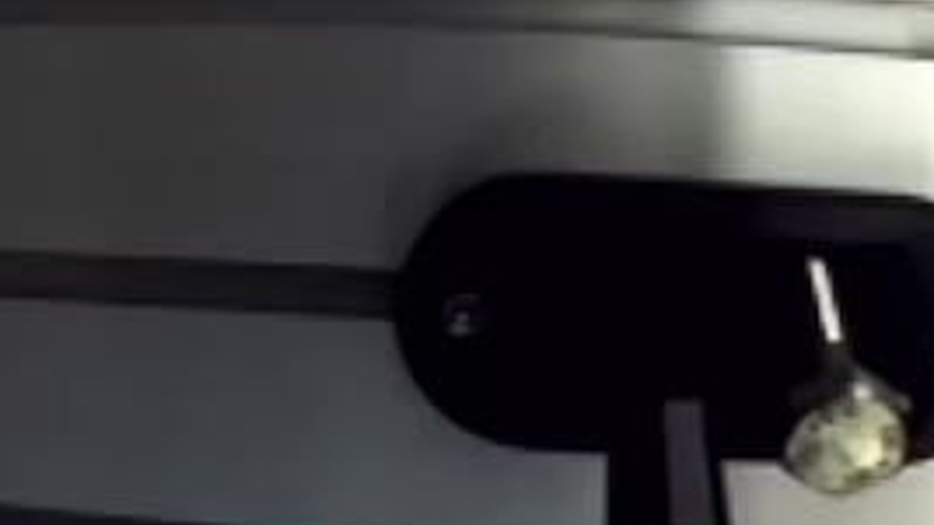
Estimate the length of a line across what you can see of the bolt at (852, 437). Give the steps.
True size: about 1.7 cm
Edges: (826, 492), (880, 382)
Apparent size = sqrt((880 - 826)^2 + (492 - 382)^2) = 123 px
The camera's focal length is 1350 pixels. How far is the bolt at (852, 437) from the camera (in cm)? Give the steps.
Depth = focal length * true size / apparent size = 1350 * 1.7 / 123 = 18.7 cm
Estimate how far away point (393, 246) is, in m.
0.224
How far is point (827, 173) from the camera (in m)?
0.221
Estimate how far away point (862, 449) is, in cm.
18.0
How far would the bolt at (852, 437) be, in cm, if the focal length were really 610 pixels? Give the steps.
Depth = focal length * true size / apparent size = 610 * 1.7 / 123 = 8.4 cm
